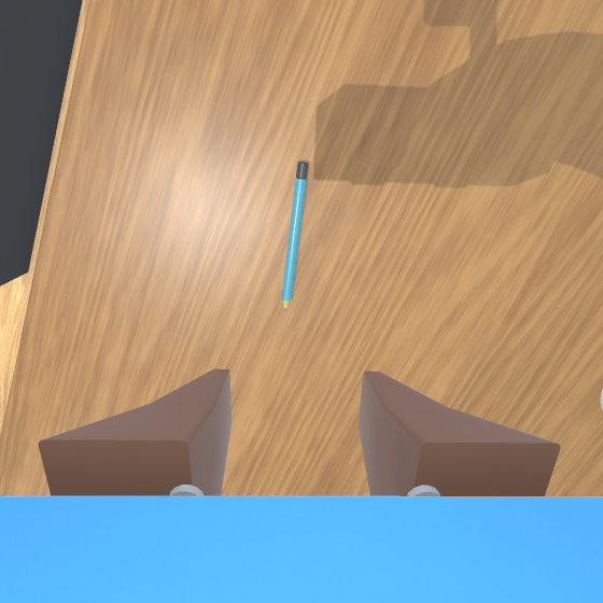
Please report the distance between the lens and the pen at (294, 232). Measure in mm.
Approximately 369 millimeters
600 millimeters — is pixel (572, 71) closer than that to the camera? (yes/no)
Yes
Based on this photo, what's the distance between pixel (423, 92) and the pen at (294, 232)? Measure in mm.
Approximately 157 millimeters
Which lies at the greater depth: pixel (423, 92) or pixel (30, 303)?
Pixel (30, 303)
